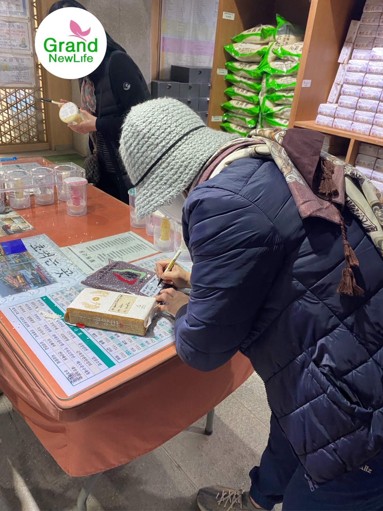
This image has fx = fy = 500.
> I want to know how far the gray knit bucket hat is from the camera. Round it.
4 ft.
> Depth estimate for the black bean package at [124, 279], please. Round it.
5 ft.
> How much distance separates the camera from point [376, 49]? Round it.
6 ft.
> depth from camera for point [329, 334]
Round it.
3 ft.
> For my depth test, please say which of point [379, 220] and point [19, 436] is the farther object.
Point [19, 436].
